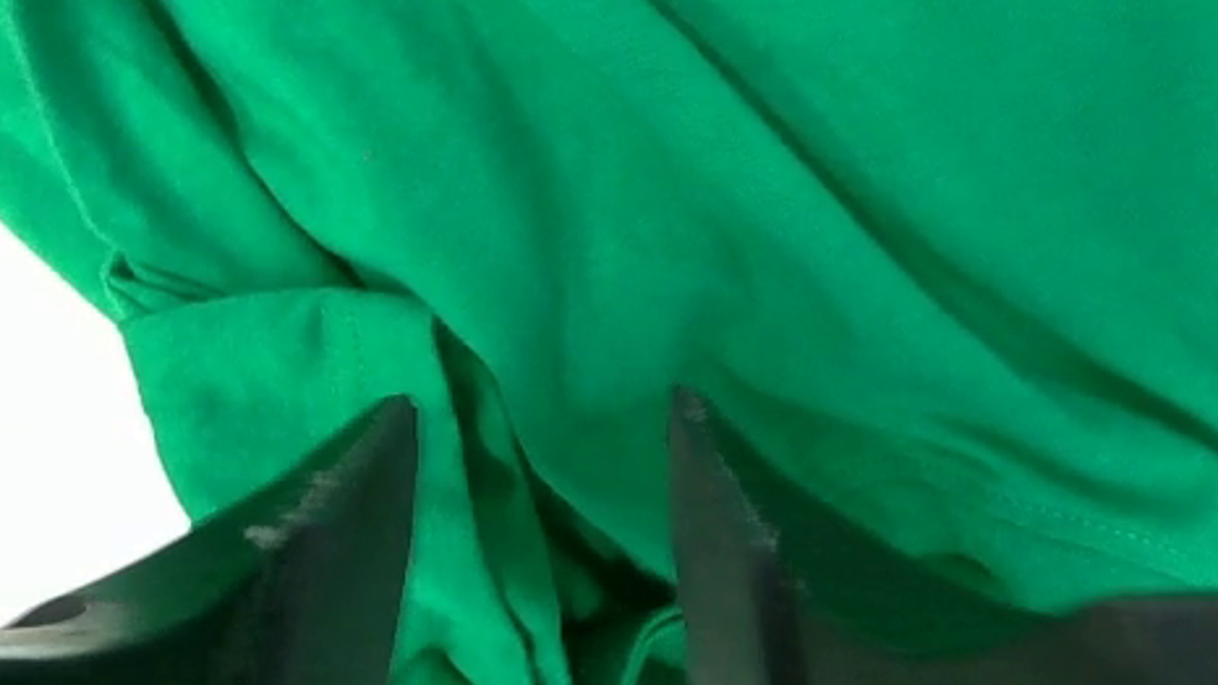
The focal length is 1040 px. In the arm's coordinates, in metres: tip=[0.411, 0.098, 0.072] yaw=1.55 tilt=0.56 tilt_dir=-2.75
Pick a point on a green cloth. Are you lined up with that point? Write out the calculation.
Green cloth: at (876, 43)
Going straight down, the gripper lands at: (595, 322)
Error right in the picture ≈ 0.043 m
Error up in the picture ≈ 0.048 m
Picture right, in the arm's axes = (cos(yaw), sin(yaw)) = (cos(1.55), sin(1.55)) = (0.021, 1.000)
Picture up, in the arm's axes = (-sin(yaw), cos(yaw)) = (-1.000, 0.021)
Move = error right × picture right + error up × picture up = 0.043 × (0.021, 1.000) + 0.048 × (-1.000, 0.021) = (-0.047, 0.044) m
New position = tip + move = (0.411, 0.098) + (-0.047, 0.044) = (0.364, 0.142) m
Distance to move = √((-0.047)² + 0.044²) = 0.064 m
Lined up (within 0.02 m)? 0.064 ≥ 0.02, so no
